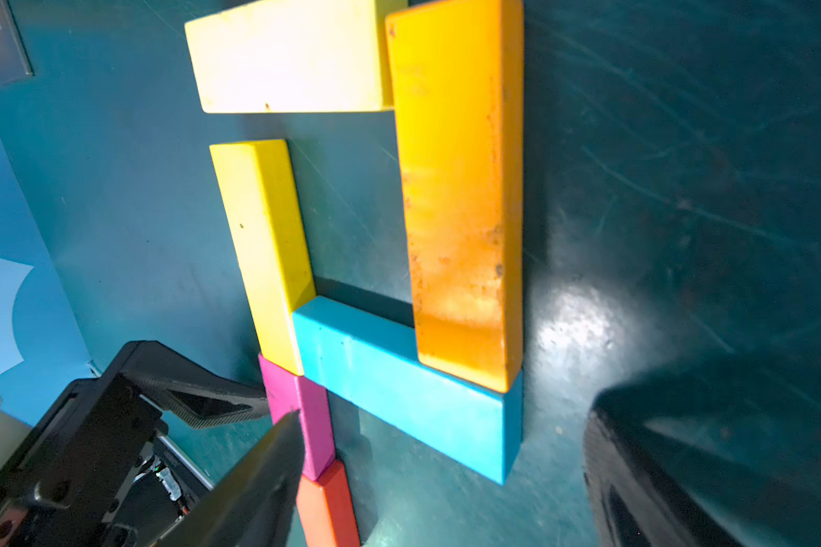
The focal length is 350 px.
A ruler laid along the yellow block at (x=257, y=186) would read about 0.090 m.
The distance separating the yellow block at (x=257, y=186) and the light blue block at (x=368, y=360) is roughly 0.071 m.
